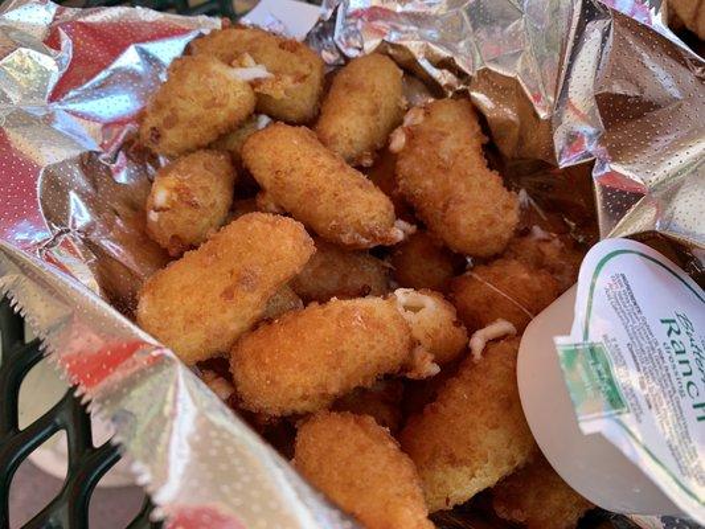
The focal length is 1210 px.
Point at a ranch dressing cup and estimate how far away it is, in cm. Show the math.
Position in the image: (621, 382)
Opposite edges: (607, 240), (634, 512)
Apparent size = √((634 − 607)² + (512 − 240)²) = 273 px
True size ≈ 6.1 cm
Depth = focal length × true size / apparent size = 1210 × 6.1 / 273 = 27.0 cm
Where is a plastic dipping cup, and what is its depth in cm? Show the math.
Position in the image: (565, 433)
Opposite edges: (525, 332), (626, 512)
Apparent size = √((626 − 525)² + (512 − 332)²) = 206 px
True size ≈ 4.6 cm
Depth = focal length × true size / apparent size = 1210 × 4.6 / 206 = 27.0 cm
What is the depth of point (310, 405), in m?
0.28
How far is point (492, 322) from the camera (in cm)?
31.0
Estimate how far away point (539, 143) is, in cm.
33.6
